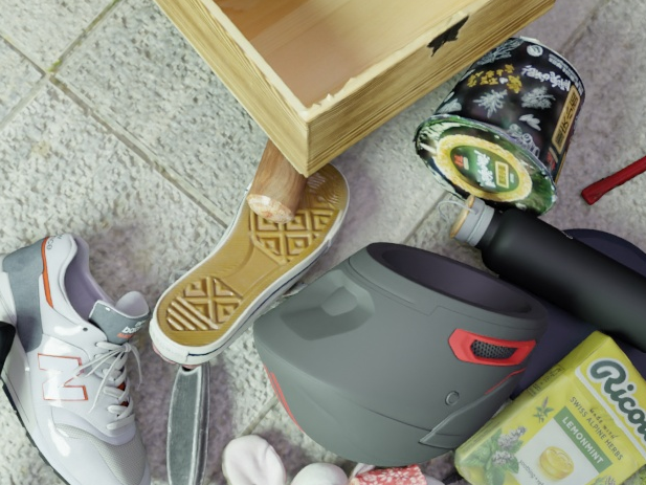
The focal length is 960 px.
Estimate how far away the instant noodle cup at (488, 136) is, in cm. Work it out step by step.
Opposite edges: (524, 37), (481, 199)
Real size ≈ 14.9 cm
Size in the image = √((524 - 481)² + (199 - 37)²) = 168 px
Depth = focal length × real size / size in the image = 960 × 14.9 / 168 = 85.1 cm
